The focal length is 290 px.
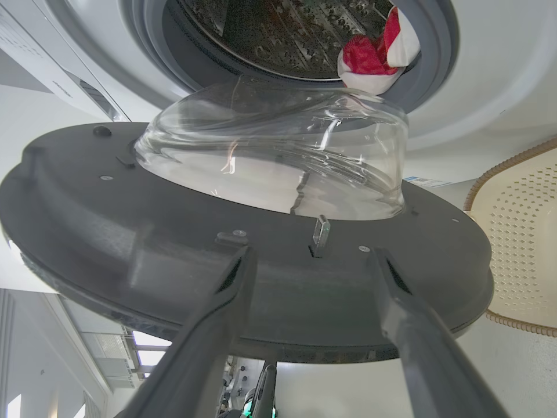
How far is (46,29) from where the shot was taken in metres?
0.297

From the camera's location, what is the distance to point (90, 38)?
0.317 m

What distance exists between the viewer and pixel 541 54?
0.751ft

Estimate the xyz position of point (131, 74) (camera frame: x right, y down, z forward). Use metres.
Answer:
(-0.177, -0.162, 0.372)

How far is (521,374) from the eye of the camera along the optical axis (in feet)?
1.535

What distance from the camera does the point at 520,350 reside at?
480 millimetres

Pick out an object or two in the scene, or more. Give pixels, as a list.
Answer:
- metal latch hook (319,232)
- grey ring (433,69)

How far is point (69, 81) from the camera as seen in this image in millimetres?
396

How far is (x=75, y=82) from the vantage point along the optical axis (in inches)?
15.56

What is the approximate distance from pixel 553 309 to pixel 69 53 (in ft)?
2.177

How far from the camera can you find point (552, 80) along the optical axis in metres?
0.252

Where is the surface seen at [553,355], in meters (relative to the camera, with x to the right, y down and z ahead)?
(0.473, 0.250, 0.419)
